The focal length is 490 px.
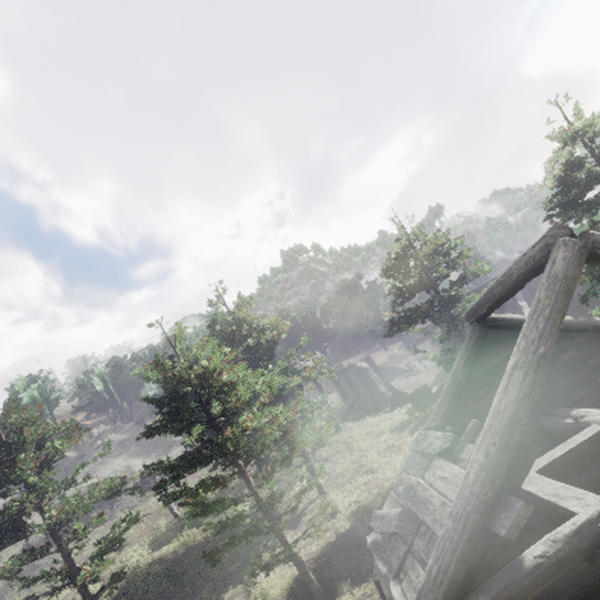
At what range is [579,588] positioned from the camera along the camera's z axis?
934cm

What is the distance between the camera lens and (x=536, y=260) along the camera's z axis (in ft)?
21.8

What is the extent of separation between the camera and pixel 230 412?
14034mm

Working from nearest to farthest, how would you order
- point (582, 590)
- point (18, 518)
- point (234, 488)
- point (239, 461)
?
point (582, 590)
point (239, 461)
point (18, 518)
point (234, 488)

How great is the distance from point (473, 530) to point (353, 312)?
237ft

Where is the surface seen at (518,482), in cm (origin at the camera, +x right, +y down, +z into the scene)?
(266, 222, 542)

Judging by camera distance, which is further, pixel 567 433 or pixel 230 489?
pixel 230 489

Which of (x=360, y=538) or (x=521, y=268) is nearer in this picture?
(x=521, y=268)

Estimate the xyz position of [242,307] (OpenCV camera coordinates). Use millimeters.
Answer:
(-2796, 528, 26115)

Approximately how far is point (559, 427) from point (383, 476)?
1565cm

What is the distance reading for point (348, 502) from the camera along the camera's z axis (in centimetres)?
2190

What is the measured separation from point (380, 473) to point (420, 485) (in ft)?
58.0

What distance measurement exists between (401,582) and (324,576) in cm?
1025

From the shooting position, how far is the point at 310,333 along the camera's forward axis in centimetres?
7242

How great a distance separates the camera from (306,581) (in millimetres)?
14327

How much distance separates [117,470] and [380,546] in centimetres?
4756

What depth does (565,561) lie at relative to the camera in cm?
492

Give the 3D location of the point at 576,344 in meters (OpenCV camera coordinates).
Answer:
(6.38, 1.03, 10.32)

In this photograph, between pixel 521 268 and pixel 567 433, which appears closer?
pixel 521 268

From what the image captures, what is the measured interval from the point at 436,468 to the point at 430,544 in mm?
1273

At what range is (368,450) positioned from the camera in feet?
94.1

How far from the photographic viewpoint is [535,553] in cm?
503

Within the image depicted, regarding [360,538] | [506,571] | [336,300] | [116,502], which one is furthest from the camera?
[336,300]
